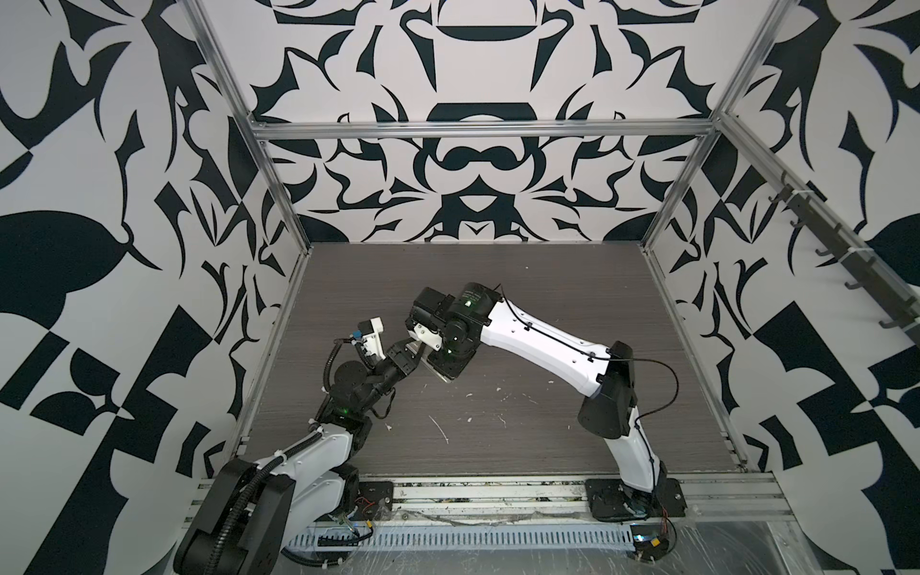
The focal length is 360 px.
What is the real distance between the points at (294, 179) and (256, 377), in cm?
57.2
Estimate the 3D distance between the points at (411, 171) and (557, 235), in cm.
53.8
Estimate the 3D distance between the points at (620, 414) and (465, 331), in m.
0.24
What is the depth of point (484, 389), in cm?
91.3
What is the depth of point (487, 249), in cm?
123.4
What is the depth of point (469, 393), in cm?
90.4
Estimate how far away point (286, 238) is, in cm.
118.2
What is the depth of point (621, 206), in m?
1.17
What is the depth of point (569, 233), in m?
1.25
